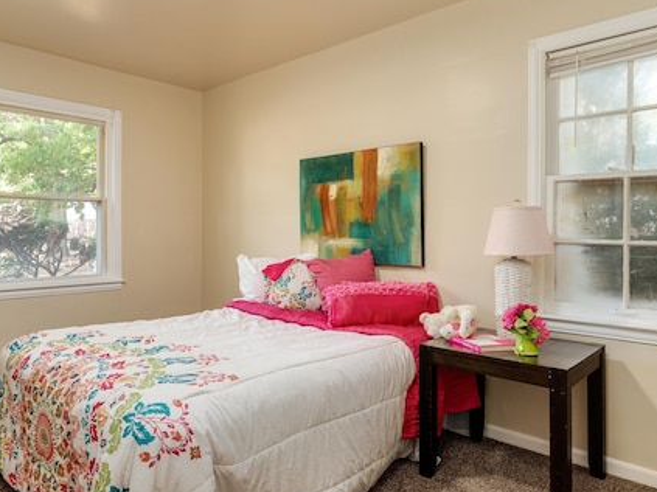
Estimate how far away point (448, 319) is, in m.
2.363
